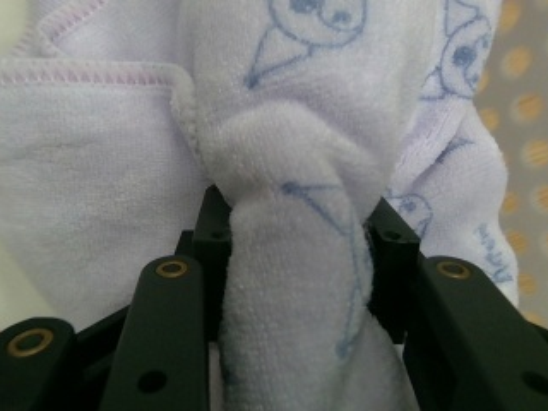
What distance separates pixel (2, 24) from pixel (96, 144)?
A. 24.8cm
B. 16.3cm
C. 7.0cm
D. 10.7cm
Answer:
C
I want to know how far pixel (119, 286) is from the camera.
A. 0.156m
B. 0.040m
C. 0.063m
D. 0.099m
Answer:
D
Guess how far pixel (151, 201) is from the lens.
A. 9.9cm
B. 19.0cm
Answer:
A
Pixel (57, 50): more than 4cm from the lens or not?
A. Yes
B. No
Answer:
A
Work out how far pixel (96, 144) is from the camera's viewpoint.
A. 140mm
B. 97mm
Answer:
B
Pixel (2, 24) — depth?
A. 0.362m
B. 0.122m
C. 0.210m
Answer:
B
